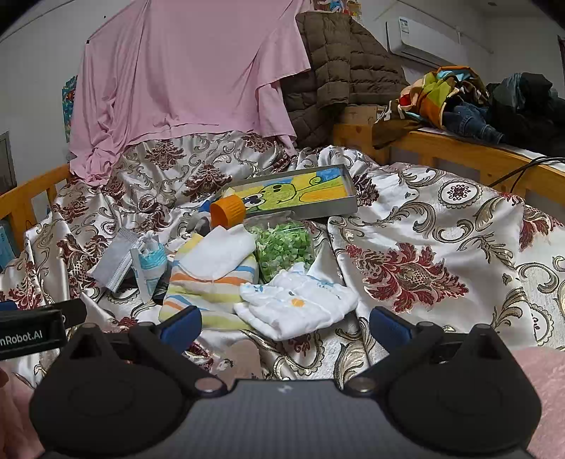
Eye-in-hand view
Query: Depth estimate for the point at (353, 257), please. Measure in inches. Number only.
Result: 15.8
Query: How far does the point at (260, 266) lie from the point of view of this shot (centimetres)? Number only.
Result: 38.4
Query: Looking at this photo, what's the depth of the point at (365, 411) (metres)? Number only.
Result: 0.046
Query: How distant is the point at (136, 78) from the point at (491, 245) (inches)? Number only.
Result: 58.2
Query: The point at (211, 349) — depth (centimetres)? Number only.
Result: 24.0
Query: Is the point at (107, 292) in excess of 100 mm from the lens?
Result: Yep
